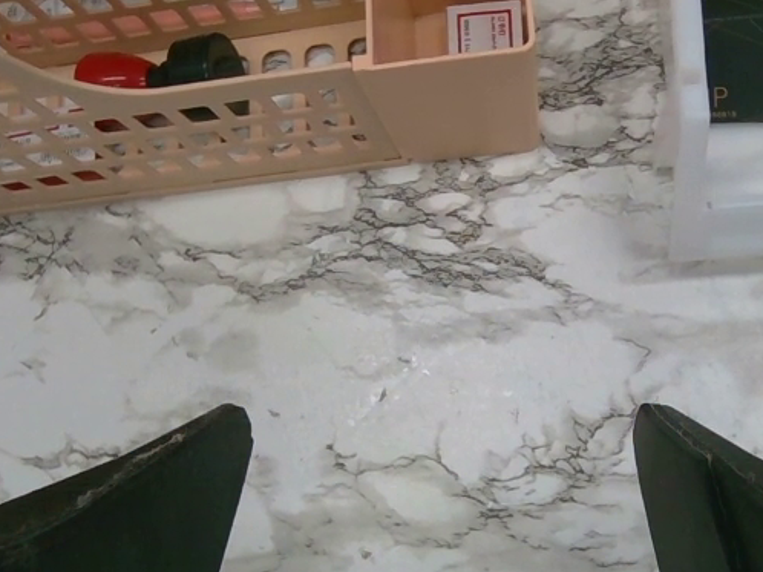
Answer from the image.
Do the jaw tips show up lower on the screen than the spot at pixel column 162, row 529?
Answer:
No.
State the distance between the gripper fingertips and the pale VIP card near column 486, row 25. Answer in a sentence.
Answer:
That's about 246 mm.
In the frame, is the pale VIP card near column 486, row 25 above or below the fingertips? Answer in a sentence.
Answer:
In the frame, the pale VIP card near column 486, row 25 is above the fingertips.
